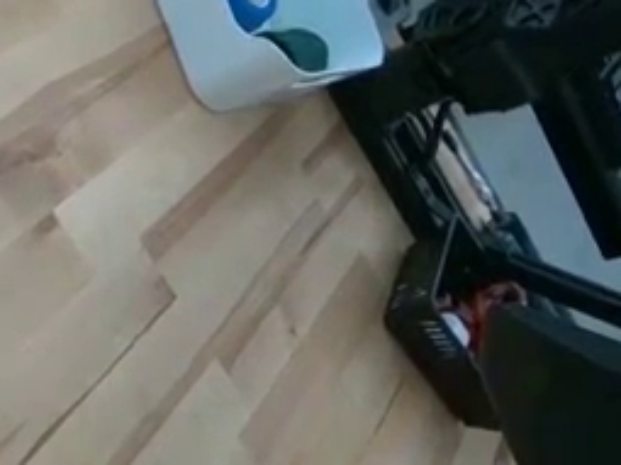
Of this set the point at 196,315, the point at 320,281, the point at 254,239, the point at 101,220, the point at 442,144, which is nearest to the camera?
the point at 101,220

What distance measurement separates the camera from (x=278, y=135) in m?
0.591

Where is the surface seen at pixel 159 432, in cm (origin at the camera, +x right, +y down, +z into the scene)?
(-8.1, 10.7, 42.0)

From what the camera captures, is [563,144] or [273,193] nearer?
[273,193]

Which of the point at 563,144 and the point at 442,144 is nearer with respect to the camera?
the point at 442,144

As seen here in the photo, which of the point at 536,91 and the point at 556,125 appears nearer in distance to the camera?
the point at 536,91

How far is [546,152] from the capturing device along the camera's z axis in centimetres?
103.8

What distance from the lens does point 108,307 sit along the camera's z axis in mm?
413

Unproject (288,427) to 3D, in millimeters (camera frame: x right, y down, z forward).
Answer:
(-16, 121, 505)

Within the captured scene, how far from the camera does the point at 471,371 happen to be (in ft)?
2.028

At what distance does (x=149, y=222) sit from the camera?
1.502ft

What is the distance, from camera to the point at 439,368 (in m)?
0.632

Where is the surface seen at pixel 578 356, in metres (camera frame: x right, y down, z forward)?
(0.029, 0.014, 0.096)

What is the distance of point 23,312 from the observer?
0.367 m

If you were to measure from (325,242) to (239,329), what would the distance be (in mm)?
128

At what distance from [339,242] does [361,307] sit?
5.1 centimetres

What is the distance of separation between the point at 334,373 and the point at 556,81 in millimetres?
263

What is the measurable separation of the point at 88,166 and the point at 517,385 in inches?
14.14

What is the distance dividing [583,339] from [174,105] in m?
0.432

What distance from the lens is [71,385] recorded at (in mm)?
380

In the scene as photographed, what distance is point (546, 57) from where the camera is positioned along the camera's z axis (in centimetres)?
59.0

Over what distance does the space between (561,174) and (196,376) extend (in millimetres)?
711

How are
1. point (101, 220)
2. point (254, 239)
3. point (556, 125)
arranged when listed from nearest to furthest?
point (101, 220) → point (254, 239) → point (556, 125)
